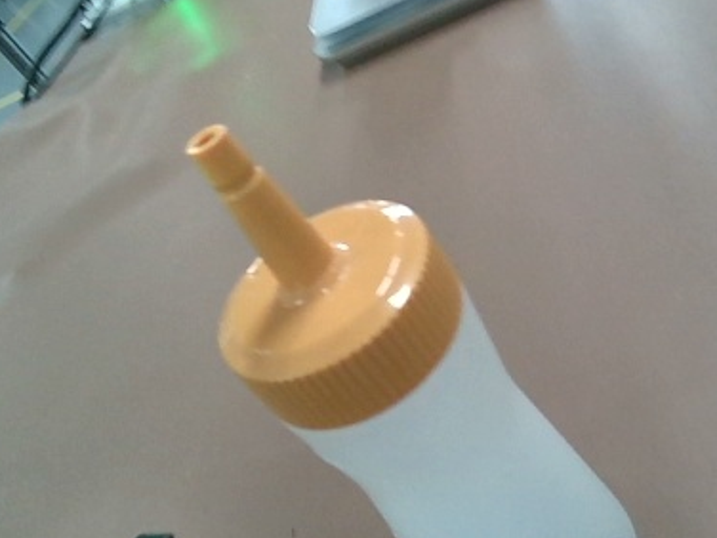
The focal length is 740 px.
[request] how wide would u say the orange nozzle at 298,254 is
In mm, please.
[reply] Around 10 mm, I'd say.
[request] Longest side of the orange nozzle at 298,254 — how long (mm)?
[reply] Around 37 mm, longest side.
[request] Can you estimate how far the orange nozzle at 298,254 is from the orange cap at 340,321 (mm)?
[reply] Best guess: 18 mm.
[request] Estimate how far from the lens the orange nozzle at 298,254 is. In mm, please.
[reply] It's about 150 mm away.
